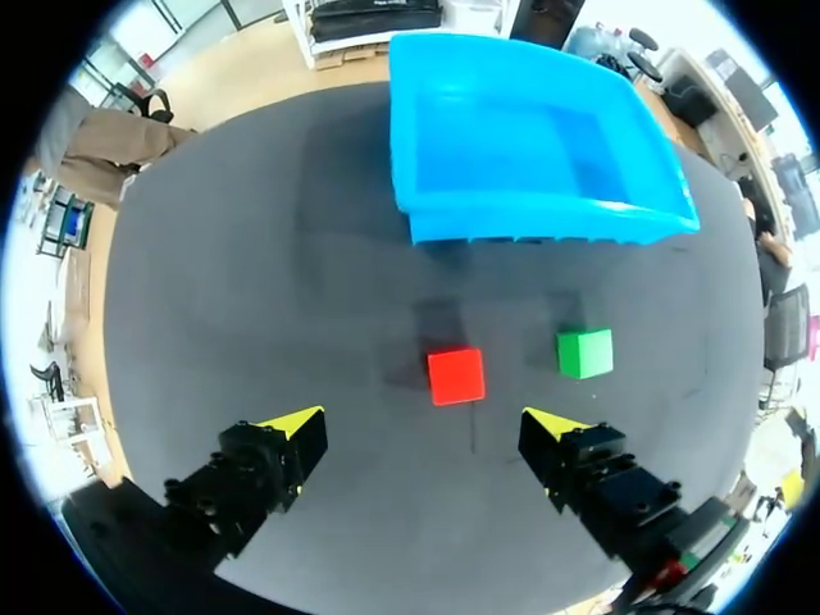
[INFO] width of the red cube near [456, 376] (cm): 3.1
[INFO] distance from camera to the green cube near [584, 352] (cm): 14.7
[INFO] straight-line distance the blue box near [537, 219] to the green cube near [584, 352] (cm): 8.7
